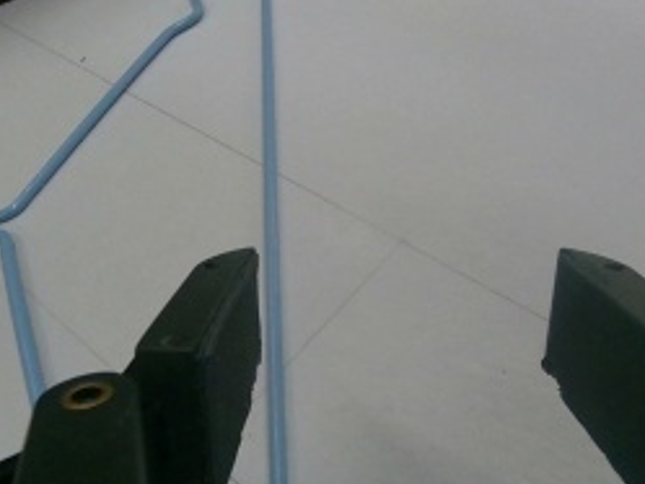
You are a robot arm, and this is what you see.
> Which is nearer in depth, point (604, 317) or point (270, 94)?
point (604, 317)
> What's the depth of point (457, 306) in this frame?
17.6 centimetres
> Check which of point (527, 78) and point (226, 291) is farther from the camera.
point (527, 78)
> At what distance from the camera does point (226, 182) appear?
22.4 centimetres
> please estimate depth for point (304, 260)
19.5 centimetres
